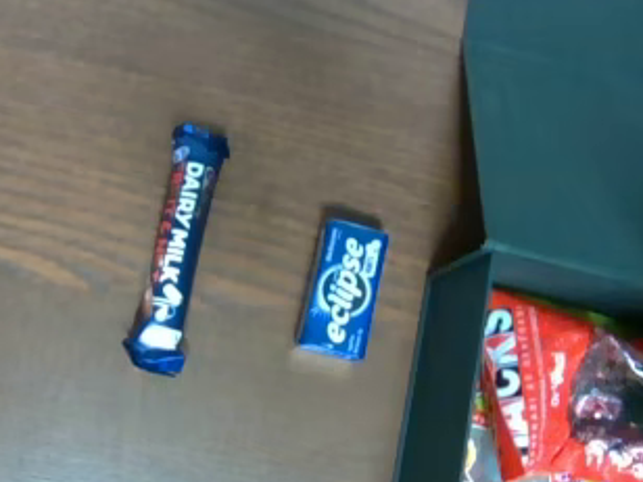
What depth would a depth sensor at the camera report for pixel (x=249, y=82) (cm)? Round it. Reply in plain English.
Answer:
I'd say 44 cm.
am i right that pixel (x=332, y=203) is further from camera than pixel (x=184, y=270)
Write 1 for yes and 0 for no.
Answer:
1
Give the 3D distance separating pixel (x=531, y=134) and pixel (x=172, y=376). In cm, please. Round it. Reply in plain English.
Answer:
26 cm or so.
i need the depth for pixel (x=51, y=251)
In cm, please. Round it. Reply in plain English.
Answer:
Somewhere near 39 cm.
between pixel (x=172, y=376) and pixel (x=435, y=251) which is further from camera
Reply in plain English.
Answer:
Pixel (x=435, y=251), it's more distant.
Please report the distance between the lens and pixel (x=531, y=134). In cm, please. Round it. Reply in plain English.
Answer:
Pixel (x=531, y=134) sits about 44 cm away.
